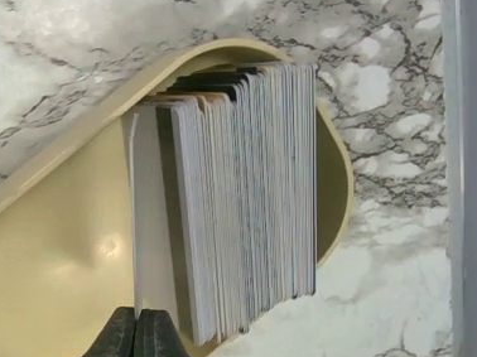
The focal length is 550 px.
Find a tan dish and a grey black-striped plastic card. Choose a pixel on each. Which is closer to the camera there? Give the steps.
Tan dish: pixel (11, 288), depth: about 23.2 cm
Grey black-striped plastic card: pixel (220, 134), depth: about 18.3 cm
Depths: 18.3 < 23.2
Closer to the camera: grey black-striped plastic card
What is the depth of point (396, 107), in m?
0.27
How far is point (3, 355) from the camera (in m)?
0.24
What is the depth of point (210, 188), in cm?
18.6
